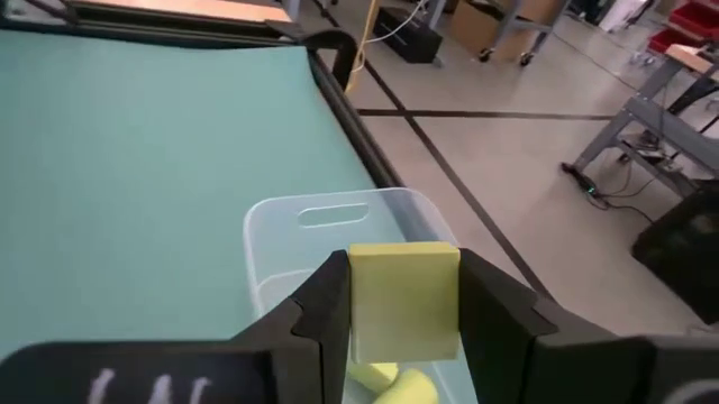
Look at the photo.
How much further away from here is pixel x=284, y=144 than pixel x=410, y=305 (cm)? Reply in plain English.
Answer:
It's 29.8 cm farther away.
Find the distance between pixel x=320, y=121 and the camera. Give it in cm. Reply in plain English.
Answer:
Depth: 44.0 cm.
Depth to pixel x=670, y=214, please. Give it in cm. Reply in plain English.
Answer:
Around 170.6 cm.
